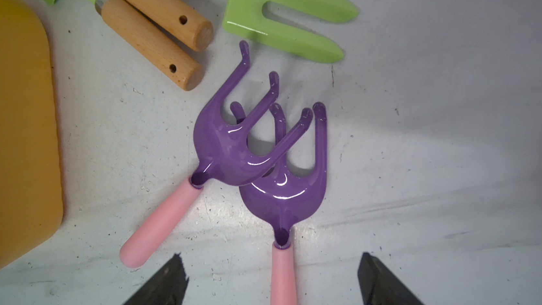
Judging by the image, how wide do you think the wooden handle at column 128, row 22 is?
21 millimeters.
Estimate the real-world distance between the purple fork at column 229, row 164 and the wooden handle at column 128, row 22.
121 millimeters.
